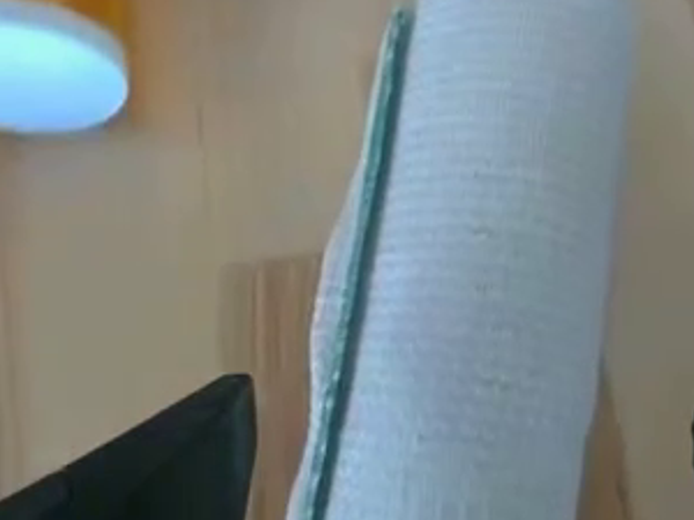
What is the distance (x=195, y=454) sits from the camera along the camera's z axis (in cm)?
8.3

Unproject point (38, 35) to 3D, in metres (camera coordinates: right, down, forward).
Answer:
(-0.066, -0.048, 0.167)

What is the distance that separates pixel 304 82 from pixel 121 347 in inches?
3.32

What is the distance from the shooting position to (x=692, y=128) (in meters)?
0.192

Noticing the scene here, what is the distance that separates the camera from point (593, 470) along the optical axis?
0.565ft

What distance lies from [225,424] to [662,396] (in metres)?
0.124

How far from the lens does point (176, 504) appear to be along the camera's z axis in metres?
0.079

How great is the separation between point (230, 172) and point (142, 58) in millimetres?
42

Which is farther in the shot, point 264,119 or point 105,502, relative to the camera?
point 264,119

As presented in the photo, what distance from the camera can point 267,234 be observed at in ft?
0.638

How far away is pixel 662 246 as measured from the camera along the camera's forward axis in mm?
185

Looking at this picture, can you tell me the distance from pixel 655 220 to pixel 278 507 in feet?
0.385

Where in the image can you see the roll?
(456, 317)

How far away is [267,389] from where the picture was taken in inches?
7.24

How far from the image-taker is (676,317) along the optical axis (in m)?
0.180

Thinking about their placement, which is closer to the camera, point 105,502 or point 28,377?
point 105,502

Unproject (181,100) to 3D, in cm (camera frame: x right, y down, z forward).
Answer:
(-4.4, -4.3, 20.7)
